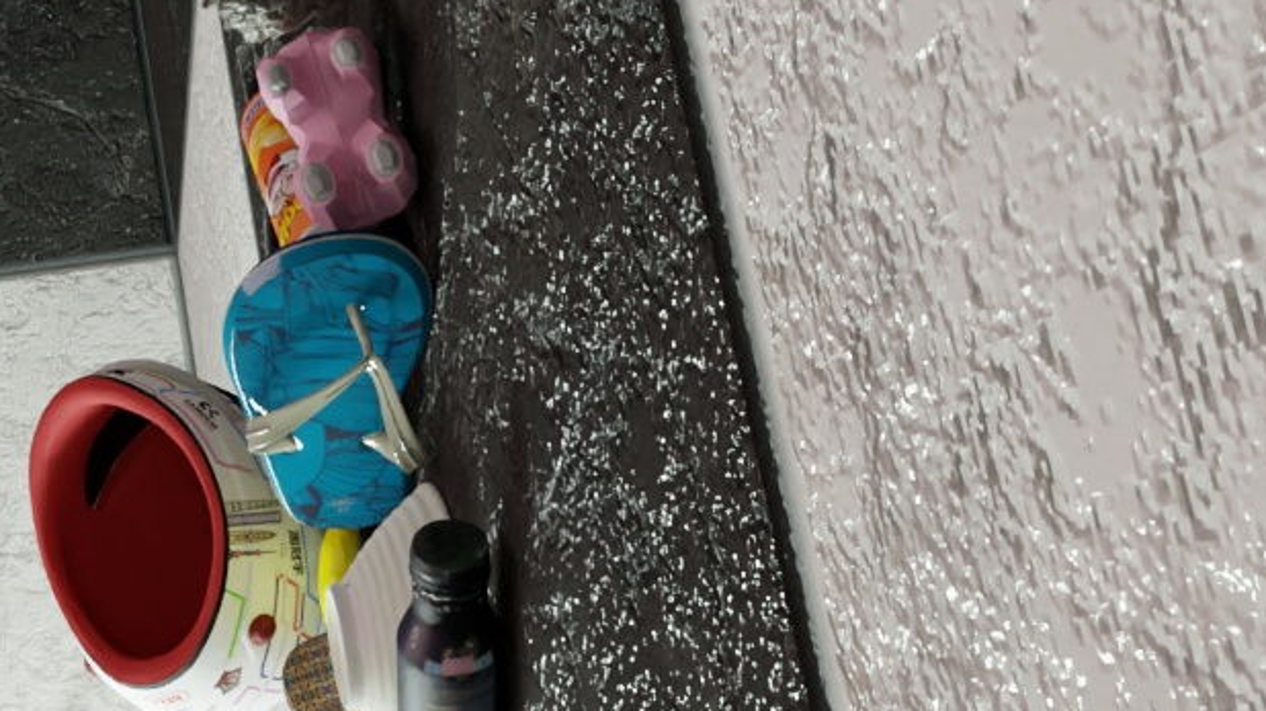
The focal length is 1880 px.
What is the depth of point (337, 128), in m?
1.008
